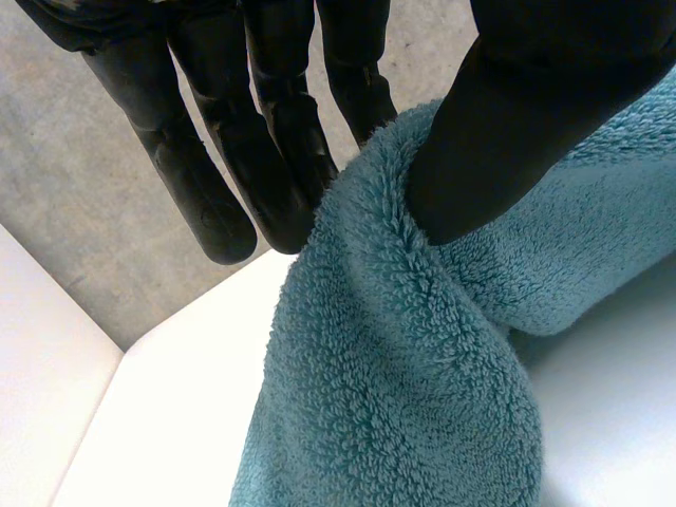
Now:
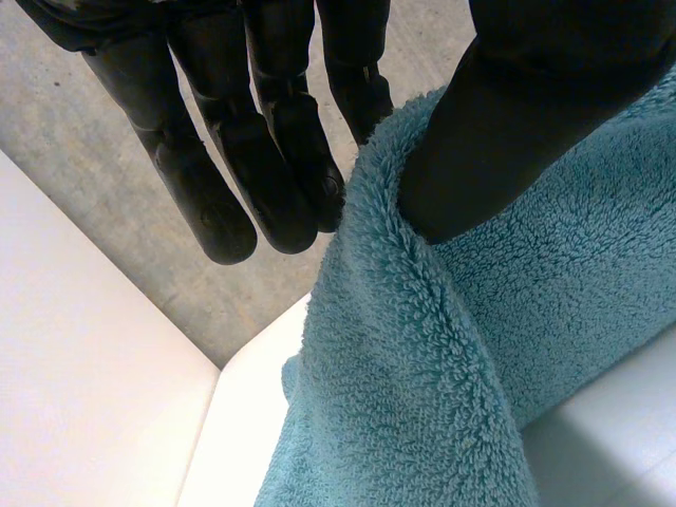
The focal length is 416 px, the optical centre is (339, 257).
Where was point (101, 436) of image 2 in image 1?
out of view
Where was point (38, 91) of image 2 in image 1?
out of view
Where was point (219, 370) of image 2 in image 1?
[122, 352]
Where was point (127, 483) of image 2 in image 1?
[15, 456]
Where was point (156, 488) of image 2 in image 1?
[46, 461]
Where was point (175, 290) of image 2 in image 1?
[83, 273]
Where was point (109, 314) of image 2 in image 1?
[9, 292]
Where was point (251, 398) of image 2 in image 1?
[150, 380]
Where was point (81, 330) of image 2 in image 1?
out of view
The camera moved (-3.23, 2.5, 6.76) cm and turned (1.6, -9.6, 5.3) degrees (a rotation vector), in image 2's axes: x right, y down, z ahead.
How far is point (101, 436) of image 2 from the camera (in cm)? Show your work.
Match in image 1: out of view, so can't triangulate
Depth by eye ≈ 41.3 cm
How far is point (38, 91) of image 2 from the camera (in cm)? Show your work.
Match in image 1: out of view, so can't triangulate
Depth by eye ≈ 57.9 cm
